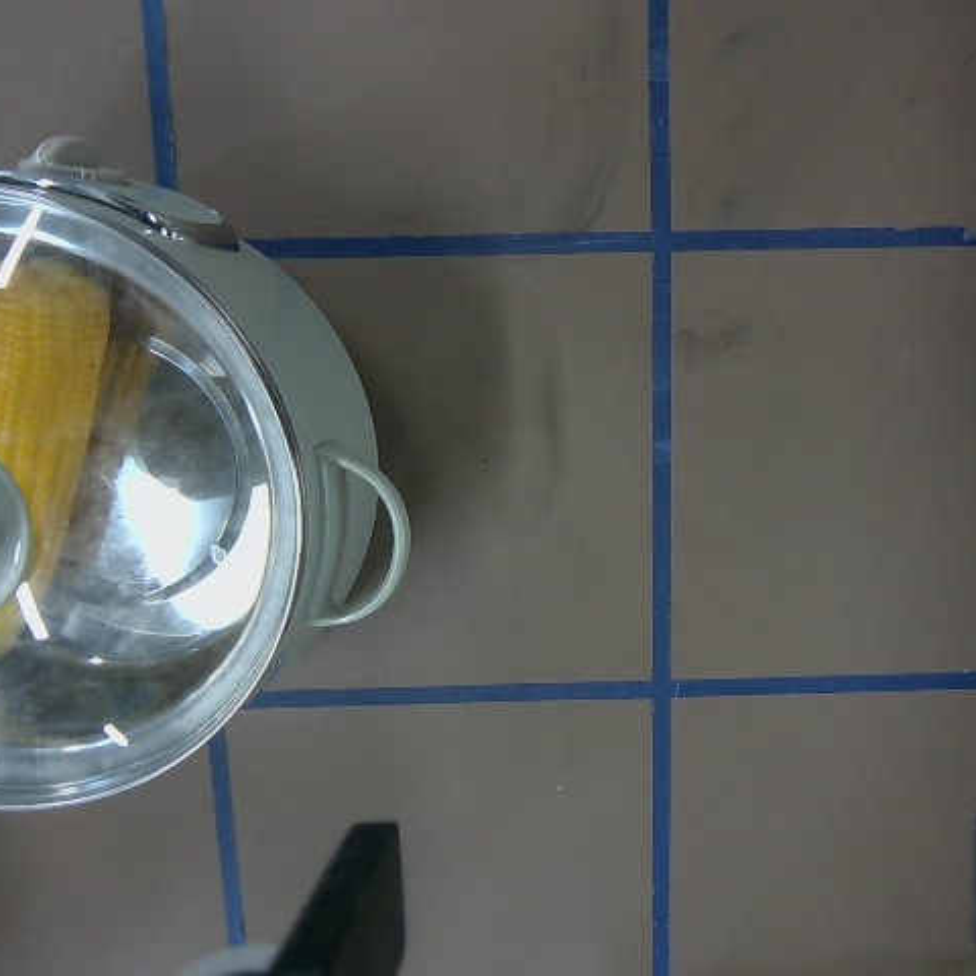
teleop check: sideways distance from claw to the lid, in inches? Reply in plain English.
The TCP must translate sideways to align with the lid, by 9.2 inches left.
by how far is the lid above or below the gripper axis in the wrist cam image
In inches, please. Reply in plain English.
Relative to where the jaws point in the wrist view, the lid is 1.5 inches up.
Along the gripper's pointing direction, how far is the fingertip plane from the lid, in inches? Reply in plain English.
Projected onto the approach axis, the distance from the fingertips to the lid comes to 10.9 inches.
